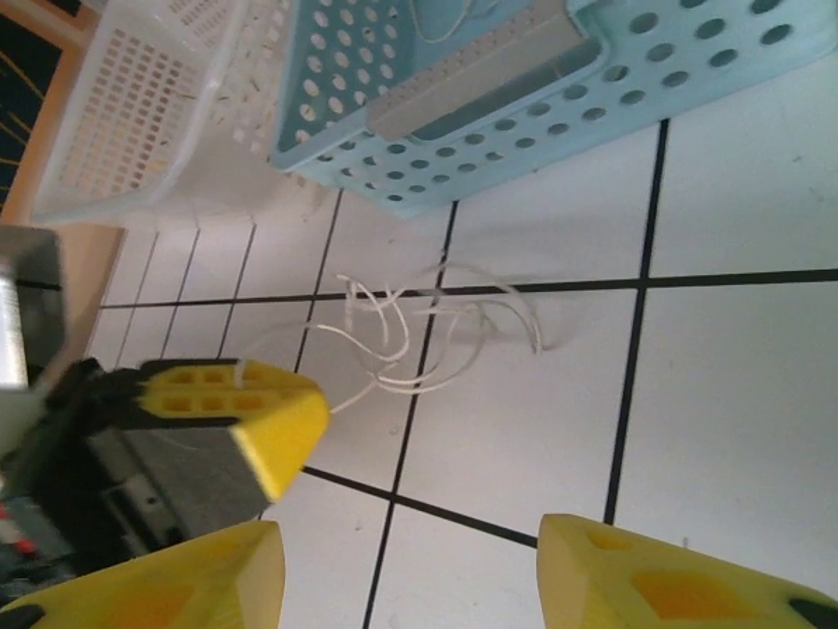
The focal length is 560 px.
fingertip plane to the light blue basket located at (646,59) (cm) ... 13.7
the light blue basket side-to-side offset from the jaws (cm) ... right by 8.0
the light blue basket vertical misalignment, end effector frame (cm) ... up by 7.5
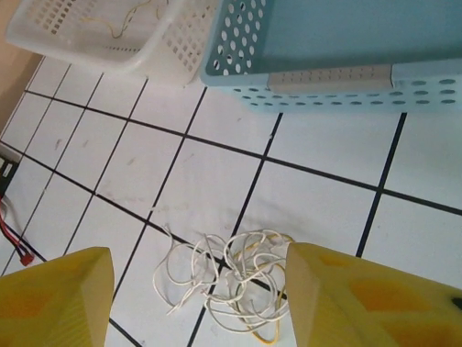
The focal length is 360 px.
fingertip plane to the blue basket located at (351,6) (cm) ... 28.8
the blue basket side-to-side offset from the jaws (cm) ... right by 14.9
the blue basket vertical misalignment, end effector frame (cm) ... up by 2.5
